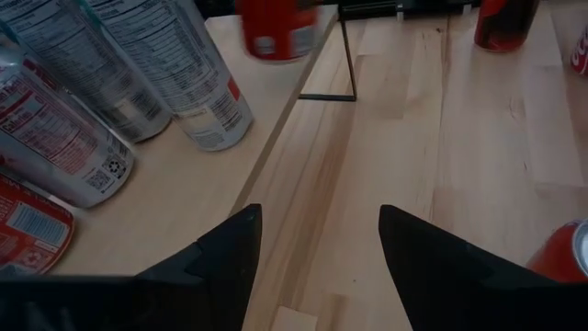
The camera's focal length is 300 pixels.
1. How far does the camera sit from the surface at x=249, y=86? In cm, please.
29.0
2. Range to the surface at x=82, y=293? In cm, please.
3.5
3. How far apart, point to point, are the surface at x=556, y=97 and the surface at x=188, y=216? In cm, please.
43.6
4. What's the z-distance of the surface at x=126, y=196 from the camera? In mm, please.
244
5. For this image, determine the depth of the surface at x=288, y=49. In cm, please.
23.0
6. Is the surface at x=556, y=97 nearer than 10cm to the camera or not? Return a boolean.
False
